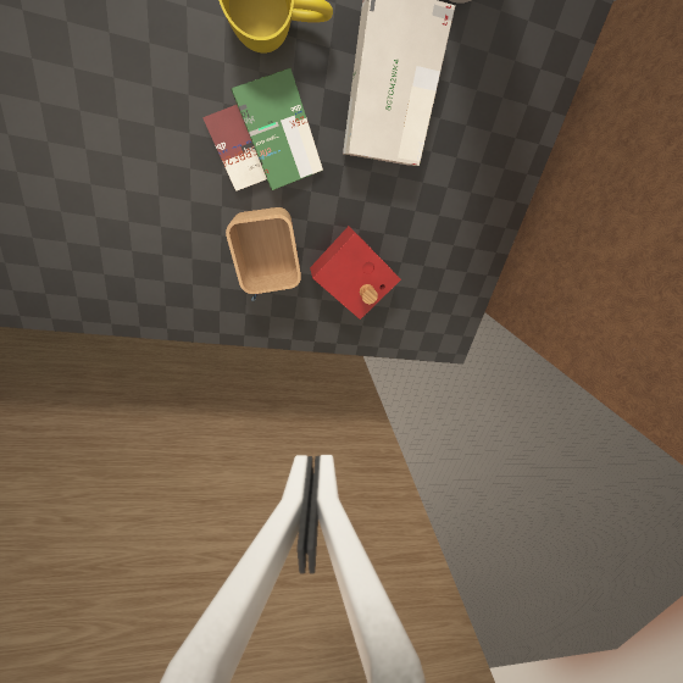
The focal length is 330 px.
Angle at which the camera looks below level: 60°
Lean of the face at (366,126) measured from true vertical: 90°
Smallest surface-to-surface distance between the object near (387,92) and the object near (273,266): 4 inches
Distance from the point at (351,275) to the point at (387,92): 8 inches
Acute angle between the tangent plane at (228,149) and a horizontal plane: 0°
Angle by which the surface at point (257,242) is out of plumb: 90°
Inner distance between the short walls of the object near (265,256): 3 inches
